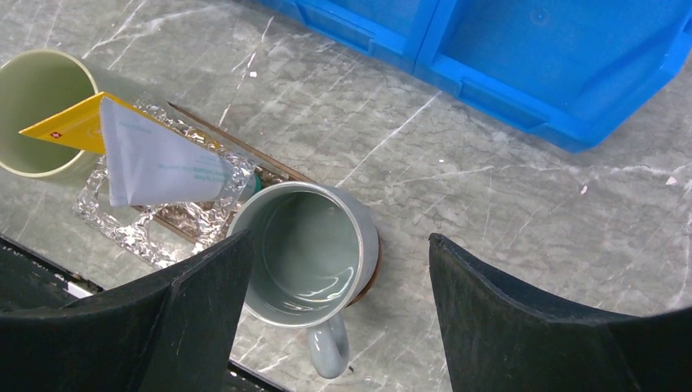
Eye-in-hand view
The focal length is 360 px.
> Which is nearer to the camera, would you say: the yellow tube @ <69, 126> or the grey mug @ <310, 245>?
The yellow tube
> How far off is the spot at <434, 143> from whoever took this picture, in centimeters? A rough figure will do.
33 centimeters
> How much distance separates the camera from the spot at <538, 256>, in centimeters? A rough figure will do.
31 centimeters
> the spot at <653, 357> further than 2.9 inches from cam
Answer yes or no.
No
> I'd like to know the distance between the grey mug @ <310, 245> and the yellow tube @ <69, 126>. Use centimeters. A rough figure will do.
18 centimeters
